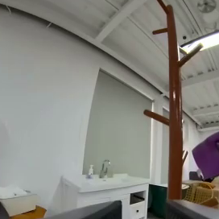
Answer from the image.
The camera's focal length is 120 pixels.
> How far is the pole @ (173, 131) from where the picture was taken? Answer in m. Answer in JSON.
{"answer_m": 0.24}
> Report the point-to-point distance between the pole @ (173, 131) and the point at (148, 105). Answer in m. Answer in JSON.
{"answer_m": 2.45}
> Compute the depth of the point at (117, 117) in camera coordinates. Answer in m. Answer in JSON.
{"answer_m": 2.00}
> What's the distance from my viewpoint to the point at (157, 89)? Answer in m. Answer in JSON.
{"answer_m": 2.85}
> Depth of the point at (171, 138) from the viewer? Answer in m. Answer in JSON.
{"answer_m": 0.24}
